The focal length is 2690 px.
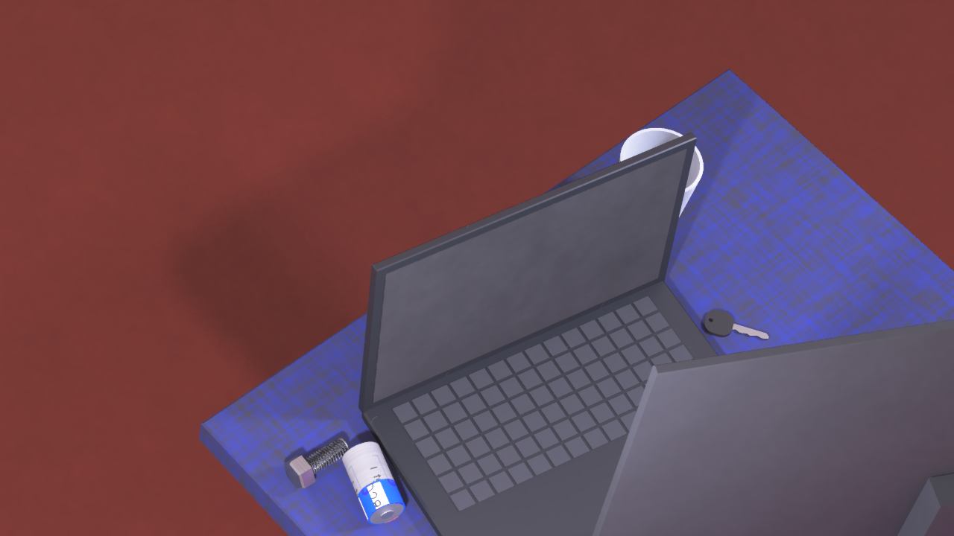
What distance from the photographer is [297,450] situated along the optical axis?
2.25 meters

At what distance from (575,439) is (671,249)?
0.776 feet

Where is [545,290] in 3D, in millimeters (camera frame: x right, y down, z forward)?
(59, 19, 2290)

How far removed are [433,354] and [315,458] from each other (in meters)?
0.13

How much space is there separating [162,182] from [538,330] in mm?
961

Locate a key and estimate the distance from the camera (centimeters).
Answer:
[727, 325], 238.3 centimeters

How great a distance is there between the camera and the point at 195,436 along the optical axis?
2987 mm

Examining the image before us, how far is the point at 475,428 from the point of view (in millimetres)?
2274

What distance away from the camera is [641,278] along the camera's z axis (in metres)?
2.37

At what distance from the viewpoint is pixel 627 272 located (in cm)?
234.4

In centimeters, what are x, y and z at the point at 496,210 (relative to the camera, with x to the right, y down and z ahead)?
(2.3, -6.9, 322.3)

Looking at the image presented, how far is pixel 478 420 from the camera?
2.28 meters

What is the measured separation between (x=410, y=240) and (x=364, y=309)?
116 mm

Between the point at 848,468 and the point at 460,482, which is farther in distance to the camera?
the point at 460,482

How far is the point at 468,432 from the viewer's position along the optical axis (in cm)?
227.1

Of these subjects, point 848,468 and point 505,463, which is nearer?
point 848,468

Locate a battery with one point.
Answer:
[373, 483]

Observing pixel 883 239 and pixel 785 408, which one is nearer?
pixel 785 408

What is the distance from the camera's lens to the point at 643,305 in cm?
237.1
